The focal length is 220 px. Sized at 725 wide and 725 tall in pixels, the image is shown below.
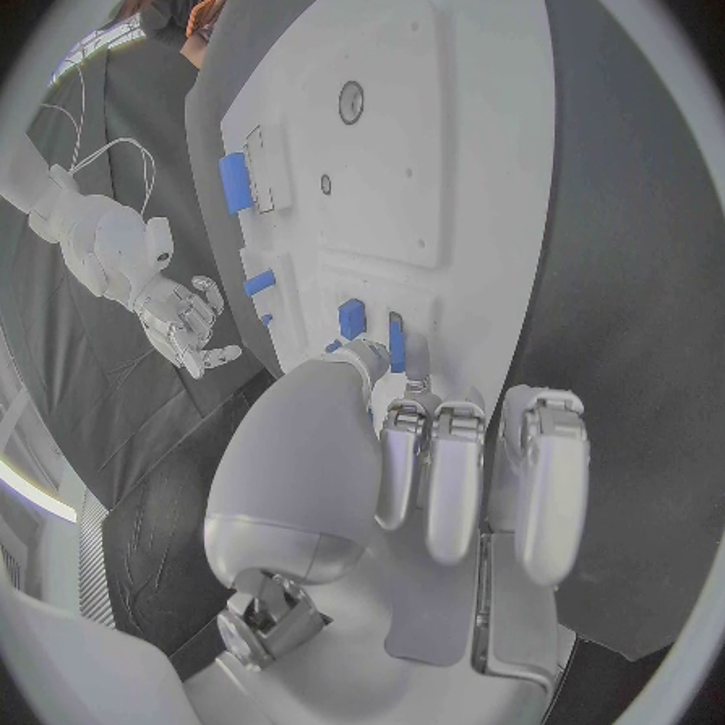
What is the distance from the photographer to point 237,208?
0.746 ft

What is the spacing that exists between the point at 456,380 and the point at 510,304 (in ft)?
0.191

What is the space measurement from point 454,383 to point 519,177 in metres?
0.109

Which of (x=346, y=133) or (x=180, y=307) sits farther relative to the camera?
(x=180, y=307)

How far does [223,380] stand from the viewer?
1.112m

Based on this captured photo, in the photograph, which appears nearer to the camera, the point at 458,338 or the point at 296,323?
the point at 458,338

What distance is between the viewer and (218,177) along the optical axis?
32.3cm

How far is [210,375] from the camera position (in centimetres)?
104.0

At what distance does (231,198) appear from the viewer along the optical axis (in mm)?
219

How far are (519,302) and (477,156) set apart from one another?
0.061 m

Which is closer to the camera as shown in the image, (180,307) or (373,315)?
(373,315)

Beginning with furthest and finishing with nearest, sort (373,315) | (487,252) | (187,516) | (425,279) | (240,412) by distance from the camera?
(240,412) > (187,516) > (373,315) > (425,279) > (487,252)

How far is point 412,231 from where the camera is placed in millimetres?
114

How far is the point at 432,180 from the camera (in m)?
0.094

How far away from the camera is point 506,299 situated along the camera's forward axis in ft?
0.324

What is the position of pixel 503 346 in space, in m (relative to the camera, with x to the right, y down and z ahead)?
(0.080, -0.008, 0.110)

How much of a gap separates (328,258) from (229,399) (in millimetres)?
1232

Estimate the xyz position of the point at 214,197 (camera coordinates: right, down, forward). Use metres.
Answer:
(-0.323, -0.294, 0.372)

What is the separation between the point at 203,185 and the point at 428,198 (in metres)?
0.606

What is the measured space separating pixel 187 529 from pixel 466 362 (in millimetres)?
1153

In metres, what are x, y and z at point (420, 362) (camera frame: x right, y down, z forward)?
(0.036, 0.000, 0.134)

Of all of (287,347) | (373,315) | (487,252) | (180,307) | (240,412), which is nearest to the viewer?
(487,252)

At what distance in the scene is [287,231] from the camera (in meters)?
0.215
